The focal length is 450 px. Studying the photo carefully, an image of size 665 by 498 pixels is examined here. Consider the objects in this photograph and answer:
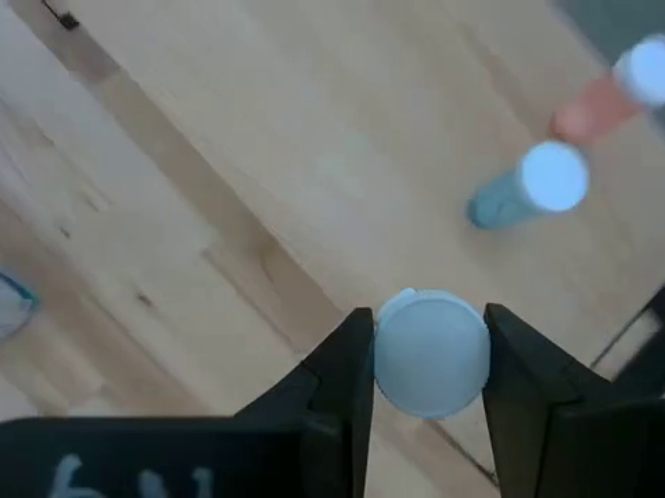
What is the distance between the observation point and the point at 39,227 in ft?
1.131

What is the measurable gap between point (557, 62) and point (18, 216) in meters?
0.371

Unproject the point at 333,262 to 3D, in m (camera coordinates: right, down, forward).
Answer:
(0.001, 0.006, 0.211)

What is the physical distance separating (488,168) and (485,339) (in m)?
0.153

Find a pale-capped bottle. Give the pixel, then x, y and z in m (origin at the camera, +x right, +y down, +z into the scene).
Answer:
[432, 352], at (0.021, 0.021, 0.092)

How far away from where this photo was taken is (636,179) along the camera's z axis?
0.741 ft

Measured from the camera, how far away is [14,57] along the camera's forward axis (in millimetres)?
358

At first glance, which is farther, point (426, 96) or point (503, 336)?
point (426, 96)

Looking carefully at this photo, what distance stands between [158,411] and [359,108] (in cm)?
25.8

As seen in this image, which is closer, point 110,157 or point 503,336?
point 503,336

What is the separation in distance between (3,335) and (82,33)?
230 mm

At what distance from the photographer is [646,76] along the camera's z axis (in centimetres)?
16.5

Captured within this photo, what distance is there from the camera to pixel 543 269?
217 millimetres

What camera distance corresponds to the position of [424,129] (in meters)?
0.220

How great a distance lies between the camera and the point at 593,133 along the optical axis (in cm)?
21.0

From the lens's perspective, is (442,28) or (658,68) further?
(442,28)

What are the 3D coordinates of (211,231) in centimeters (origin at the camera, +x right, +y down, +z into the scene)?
(-9.1, -1.3, 35.2)

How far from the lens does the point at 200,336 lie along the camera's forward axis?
13.49 inches
